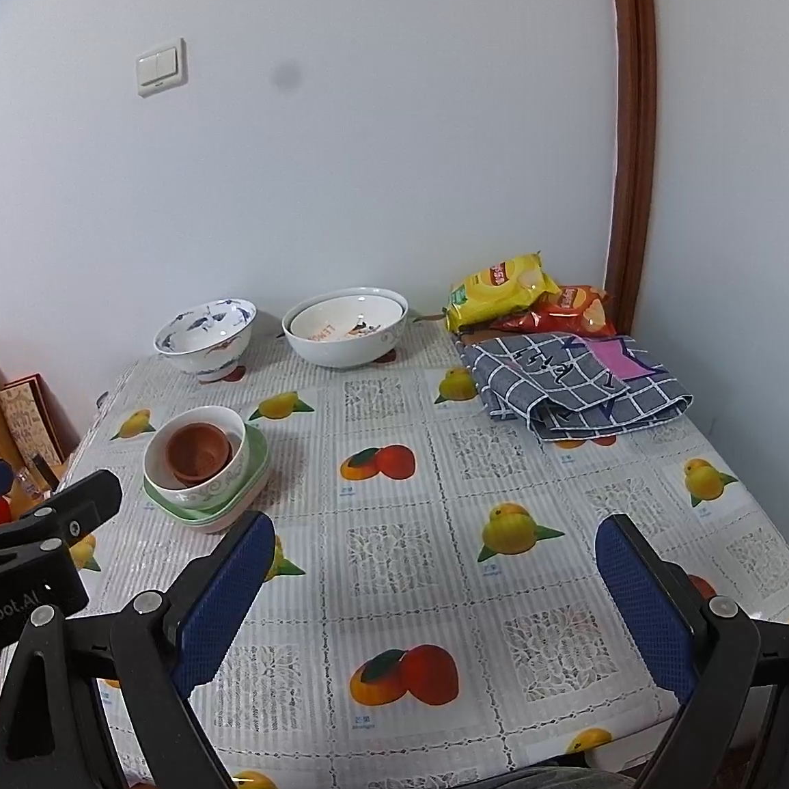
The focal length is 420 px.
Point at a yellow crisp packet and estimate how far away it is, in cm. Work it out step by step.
Pixel: (513, 285)
Opposite edges: (446, 309), (545, 274)
Span in the image = sqrt((545 - 446)**2 + (309 - 274)**2) = 105 px
Physical span ~ 16.5 cm
Distance = focal length * physical span / span in the image = 420 * 16.5 / 105 = 66.0 cm
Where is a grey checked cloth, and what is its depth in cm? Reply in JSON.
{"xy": [570, 386], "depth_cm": 52.0}
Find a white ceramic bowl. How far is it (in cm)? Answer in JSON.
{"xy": [209, 350], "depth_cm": 53.4}
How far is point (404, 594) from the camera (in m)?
0.33
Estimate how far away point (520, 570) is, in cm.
34.8
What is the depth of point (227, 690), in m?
0.25
